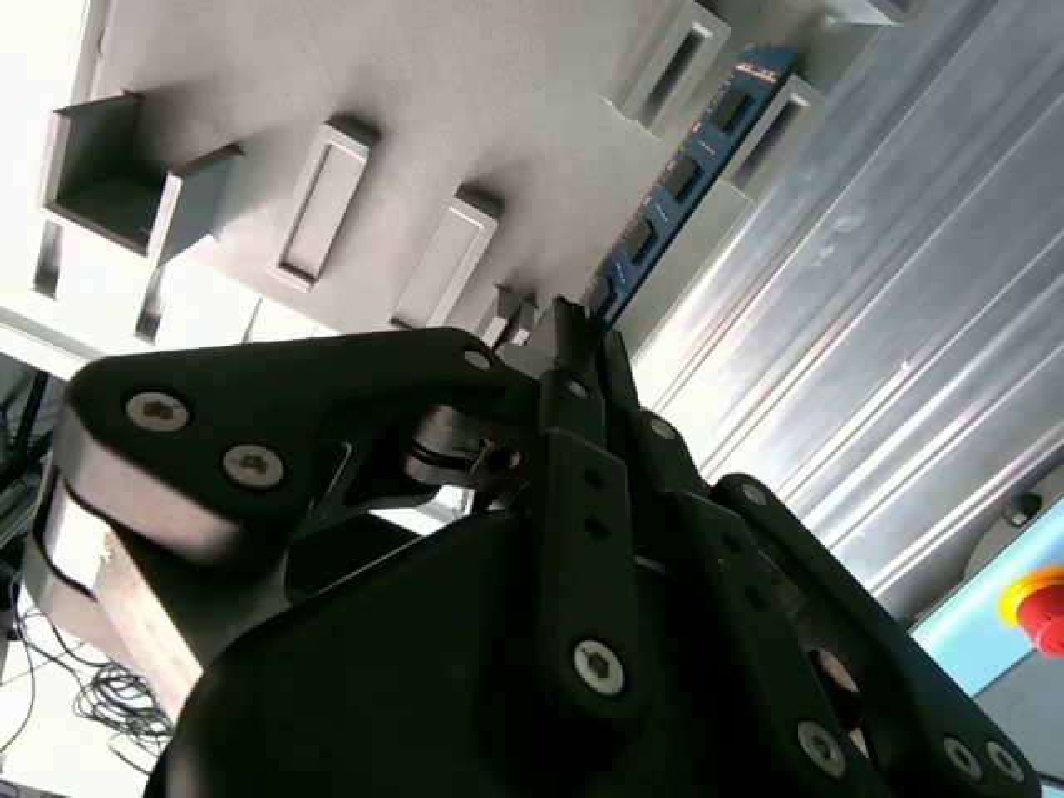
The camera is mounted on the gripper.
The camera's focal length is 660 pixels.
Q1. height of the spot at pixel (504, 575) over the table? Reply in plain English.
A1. It's 0.176 meters up.

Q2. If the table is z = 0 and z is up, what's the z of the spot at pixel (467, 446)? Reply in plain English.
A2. It's 0.141 meters up.

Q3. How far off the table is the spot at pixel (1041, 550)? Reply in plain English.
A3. It's 0.039 meters up.

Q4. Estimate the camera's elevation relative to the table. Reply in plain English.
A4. The camera is at 0.234 meters.

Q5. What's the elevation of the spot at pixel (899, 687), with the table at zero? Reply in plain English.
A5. Its height is 0.178 meters.

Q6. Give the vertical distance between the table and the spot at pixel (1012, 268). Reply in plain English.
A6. Its height is 0.000 meters.

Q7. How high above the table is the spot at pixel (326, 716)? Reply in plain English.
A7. Its height is 0.200 meters.

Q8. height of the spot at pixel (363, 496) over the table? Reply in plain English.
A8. Its height is 0.152 meters.

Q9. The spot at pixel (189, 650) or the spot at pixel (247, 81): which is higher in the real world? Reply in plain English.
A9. It's the spot at pixel (189, 650).

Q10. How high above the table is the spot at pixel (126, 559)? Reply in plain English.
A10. Its height is 0.182 meters.

